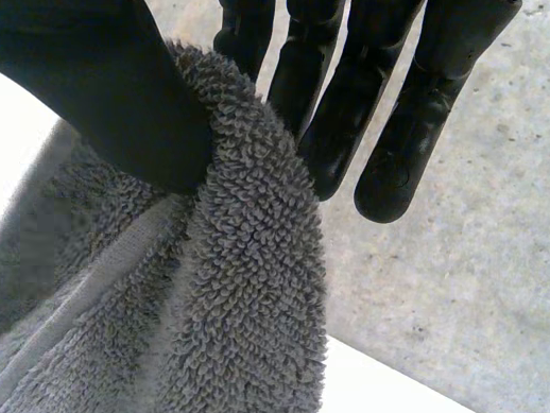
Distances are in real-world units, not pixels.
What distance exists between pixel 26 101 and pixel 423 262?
2.531 feet

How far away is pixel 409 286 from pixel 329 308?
13.7 cm

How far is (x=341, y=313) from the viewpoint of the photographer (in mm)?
705

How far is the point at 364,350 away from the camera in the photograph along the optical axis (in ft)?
2.256

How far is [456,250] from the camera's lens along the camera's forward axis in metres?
0.640

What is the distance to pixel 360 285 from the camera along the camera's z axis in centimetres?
69.4

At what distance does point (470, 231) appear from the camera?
63.3 cm

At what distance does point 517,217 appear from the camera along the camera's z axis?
61.0cm

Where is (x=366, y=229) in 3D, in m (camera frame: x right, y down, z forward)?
(0.149, 0.038, 0.691)

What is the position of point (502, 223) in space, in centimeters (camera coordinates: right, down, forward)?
(32.8, 2.5, 61.7)

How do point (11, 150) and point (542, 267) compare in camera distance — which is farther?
point (11, 150)

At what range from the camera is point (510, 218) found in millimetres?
613

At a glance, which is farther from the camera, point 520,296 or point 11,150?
point 11,150

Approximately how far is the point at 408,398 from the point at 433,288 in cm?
16.6

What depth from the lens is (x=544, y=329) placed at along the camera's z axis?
0.596 meters

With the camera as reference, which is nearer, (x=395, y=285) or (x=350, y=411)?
(x=350, y=411)

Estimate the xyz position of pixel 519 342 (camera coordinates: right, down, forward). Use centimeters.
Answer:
(34.8, 19.4, 60.7)

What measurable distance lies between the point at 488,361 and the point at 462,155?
305 millimetres

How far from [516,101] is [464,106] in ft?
0.220

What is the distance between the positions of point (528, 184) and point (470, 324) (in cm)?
21.9

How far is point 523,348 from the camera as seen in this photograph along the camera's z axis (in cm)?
60.4
